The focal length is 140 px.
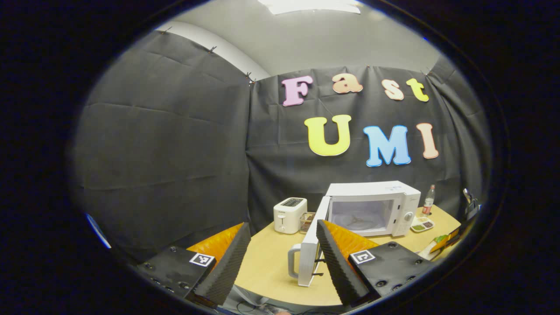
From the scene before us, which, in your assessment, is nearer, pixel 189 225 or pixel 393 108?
pixel 189 225

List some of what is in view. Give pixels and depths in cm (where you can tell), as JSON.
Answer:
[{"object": "small basket", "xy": [306, 222], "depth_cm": 67.0}, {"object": "white toaster", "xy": [290, 214], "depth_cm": 65.4}, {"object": "round wooden table", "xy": [271, 267]}, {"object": "white microwave", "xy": [372, 205], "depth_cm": 57.5}]

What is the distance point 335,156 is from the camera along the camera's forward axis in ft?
3.070

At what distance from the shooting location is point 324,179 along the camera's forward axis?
0.951 metres

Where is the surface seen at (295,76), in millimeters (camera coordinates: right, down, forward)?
(141, -923, 1120)

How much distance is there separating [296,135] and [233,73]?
0.896 metres

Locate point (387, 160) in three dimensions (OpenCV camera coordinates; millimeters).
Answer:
(760, 2, 779)

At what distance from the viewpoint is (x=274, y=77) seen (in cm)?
119.0

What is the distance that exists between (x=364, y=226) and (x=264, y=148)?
93.6 cm

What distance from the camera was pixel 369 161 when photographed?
2.753 feet

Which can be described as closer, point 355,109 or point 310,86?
point 355,109

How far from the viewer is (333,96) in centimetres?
96.8

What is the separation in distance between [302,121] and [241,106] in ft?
1.824

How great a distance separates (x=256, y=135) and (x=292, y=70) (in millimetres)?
2194

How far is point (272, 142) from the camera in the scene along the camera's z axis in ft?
3.610

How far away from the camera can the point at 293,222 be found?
66.2 centimetres

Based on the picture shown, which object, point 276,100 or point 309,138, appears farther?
point 276,100

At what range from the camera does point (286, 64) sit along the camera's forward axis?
83.53 inches
